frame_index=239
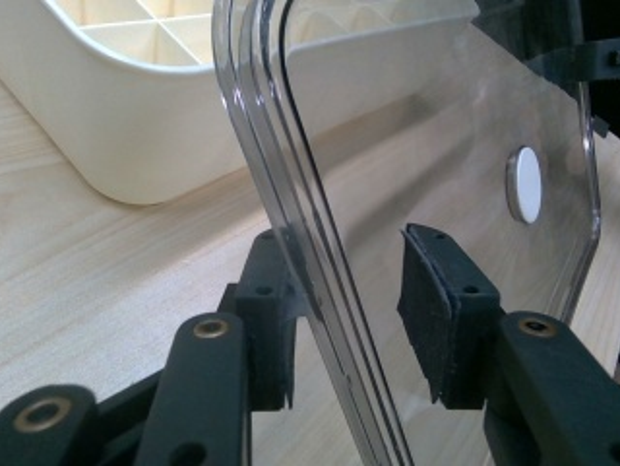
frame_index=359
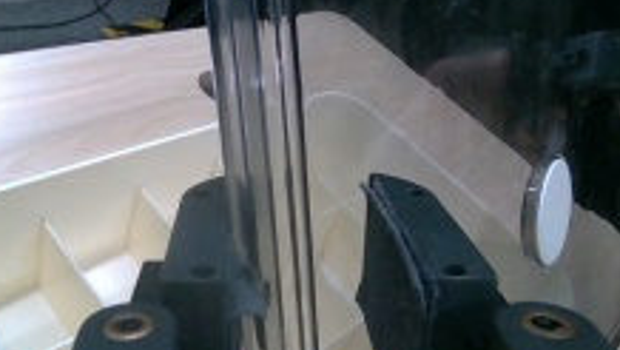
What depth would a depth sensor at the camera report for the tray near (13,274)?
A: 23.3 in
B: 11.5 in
B
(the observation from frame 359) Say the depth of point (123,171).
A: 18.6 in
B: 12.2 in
B
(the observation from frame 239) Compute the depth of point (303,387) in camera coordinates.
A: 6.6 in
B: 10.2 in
A
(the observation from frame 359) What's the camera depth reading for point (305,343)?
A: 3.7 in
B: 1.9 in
A
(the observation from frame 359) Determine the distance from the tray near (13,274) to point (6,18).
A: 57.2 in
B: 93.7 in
A
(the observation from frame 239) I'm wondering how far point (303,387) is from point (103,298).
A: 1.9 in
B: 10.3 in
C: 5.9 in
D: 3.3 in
D
